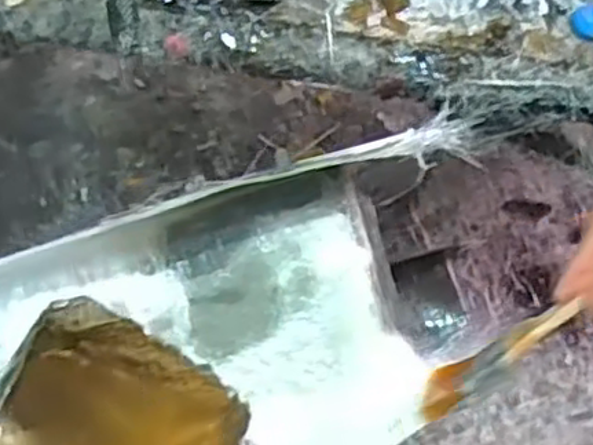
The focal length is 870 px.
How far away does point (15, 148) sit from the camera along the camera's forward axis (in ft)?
4.761

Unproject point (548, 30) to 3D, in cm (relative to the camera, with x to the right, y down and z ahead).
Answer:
(20.6, -15.7, 69.4)

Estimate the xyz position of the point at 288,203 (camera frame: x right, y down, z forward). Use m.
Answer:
(-0.004, -0.012, 0.491)

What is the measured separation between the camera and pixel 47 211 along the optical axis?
142.7 cm

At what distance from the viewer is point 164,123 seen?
4.743 ft

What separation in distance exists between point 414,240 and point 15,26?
2.665ft

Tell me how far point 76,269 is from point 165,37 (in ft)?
0.920

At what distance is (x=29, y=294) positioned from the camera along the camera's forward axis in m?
0.510

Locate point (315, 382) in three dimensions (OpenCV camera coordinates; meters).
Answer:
(0.012, 0.089, 0.497)

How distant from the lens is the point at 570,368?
1343 mm

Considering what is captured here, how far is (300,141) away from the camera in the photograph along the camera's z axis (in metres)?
1.424

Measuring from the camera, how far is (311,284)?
49.1cm

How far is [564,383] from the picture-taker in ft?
4.395

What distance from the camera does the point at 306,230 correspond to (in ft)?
1.606
